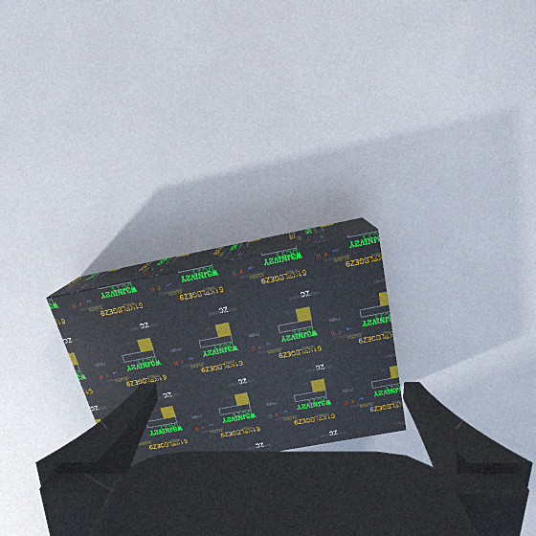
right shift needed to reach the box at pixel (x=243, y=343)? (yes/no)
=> no
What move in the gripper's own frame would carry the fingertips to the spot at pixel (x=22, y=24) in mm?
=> 158 millimeters to the left, then 165 millimeters up, then 135 millimeters forward
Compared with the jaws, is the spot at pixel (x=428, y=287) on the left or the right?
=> right
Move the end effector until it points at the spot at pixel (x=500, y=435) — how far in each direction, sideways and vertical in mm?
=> 181 millimeters to the right, then 130 millimeters down
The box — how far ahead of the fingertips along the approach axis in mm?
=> 92 millimeters
